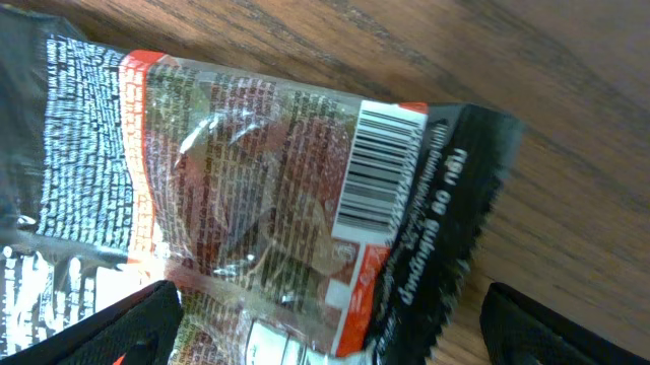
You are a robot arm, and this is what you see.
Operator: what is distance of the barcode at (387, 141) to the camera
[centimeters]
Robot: approximately 7.5 centimeters
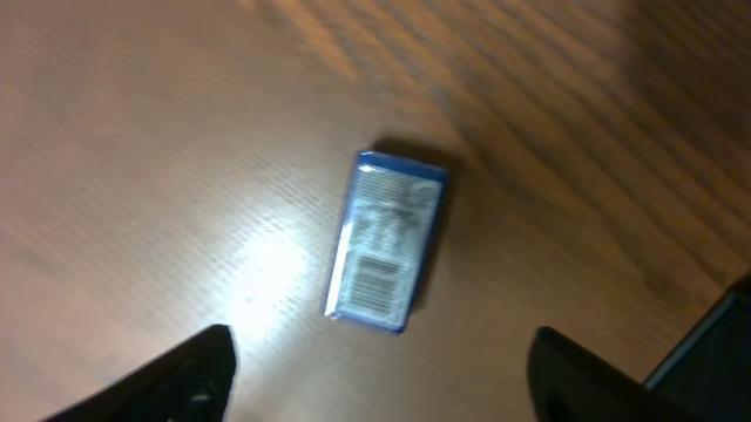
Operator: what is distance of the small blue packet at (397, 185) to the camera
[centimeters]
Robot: approximately 16.1 centimeters
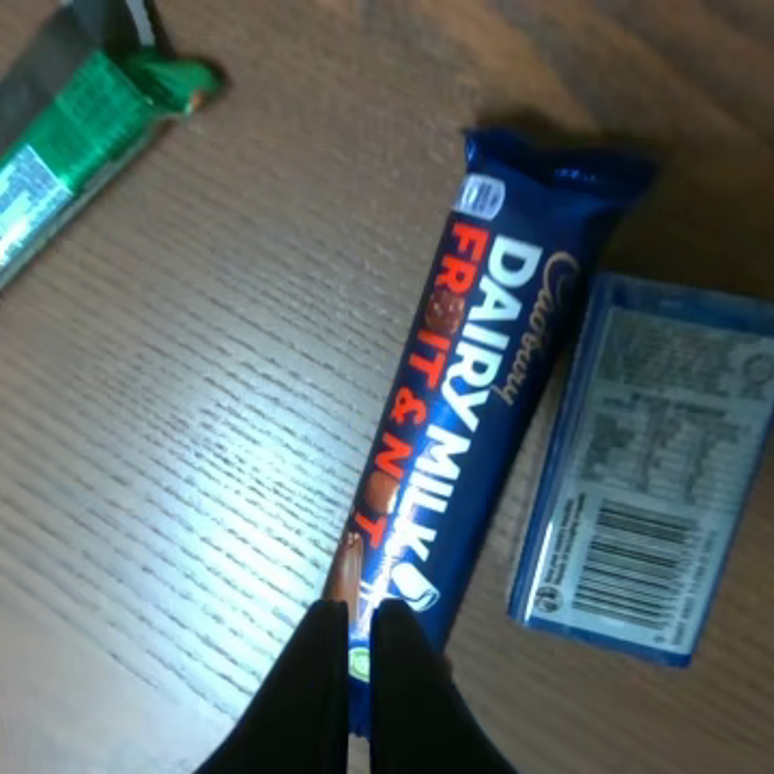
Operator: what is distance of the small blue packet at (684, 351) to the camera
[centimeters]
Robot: approximately 13.2 centimeters
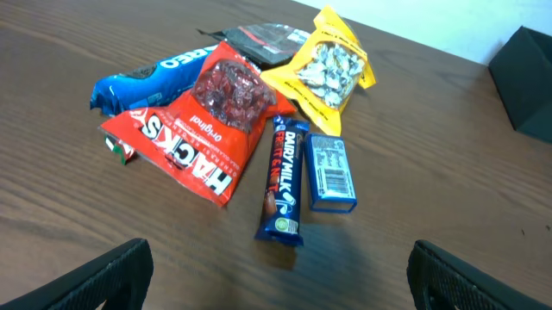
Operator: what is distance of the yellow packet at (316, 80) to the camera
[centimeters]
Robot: approximately 31.0 centimeters
